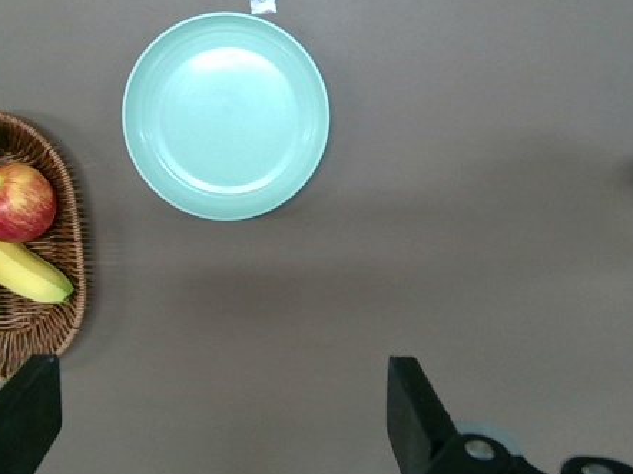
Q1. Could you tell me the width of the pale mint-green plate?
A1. 19.7 centimeters

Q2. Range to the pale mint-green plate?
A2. 54.4 centimeters

